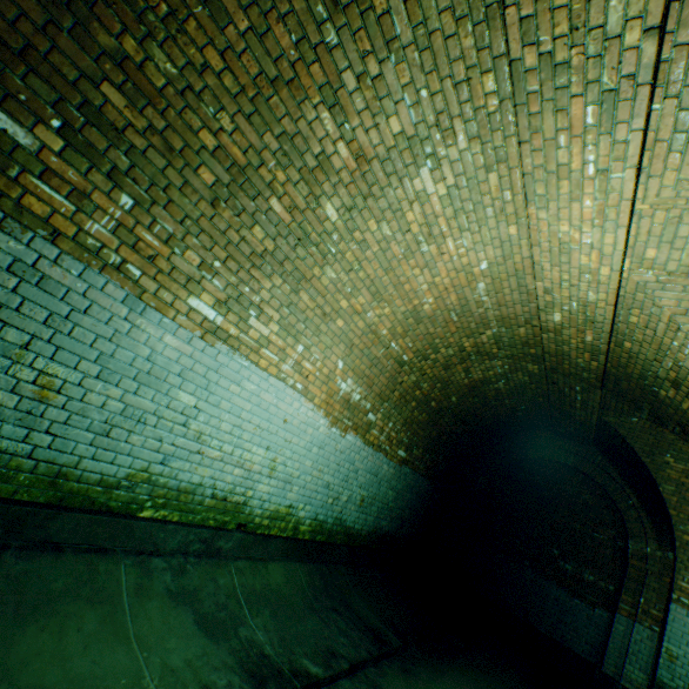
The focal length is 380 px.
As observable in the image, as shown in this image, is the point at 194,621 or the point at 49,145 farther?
the point at 194,621

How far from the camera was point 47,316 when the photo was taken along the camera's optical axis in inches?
95.7

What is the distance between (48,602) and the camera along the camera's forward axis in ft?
7.61

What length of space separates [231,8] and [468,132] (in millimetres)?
1950

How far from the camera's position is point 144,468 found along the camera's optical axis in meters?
3.16

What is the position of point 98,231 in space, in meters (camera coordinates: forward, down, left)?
(2.54, -0.75, 1.65)

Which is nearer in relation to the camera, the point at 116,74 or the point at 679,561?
the point at 116,74

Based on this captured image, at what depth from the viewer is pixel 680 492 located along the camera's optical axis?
7075 millimetres

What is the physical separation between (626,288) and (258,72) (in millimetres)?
4099

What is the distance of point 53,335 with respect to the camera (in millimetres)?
2479

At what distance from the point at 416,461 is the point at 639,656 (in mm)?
5352

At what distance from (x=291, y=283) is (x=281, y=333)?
20.9 inches

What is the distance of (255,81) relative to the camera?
274cm

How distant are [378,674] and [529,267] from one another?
496 centimetres

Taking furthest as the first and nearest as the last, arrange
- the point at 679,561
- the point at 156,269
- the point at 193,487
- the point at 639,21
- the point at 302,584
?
the point at 679,561, the point at 302,584, the point at 193,487, the point at 156,269, the point at 639,21

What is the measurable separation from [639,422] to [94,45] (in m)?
8.77

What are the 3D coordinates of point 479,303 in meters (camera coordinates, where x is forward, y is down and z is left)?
(5.22, -0.55, -1.86)

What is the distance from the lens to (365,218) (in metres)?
3.83

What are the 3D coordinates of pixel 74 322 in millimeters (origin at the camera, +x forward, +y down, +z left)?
(2554, -142, 1829)

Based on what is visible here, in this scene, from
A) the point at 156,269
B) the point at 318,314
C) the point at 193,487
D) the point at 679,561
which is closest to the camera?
the point at 156,269

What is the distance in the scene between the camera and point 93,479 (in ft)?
9.37

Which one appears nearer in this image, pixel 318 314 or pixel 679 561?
pixel 318 314

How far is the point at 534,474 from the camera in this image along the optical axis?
9.46 metres
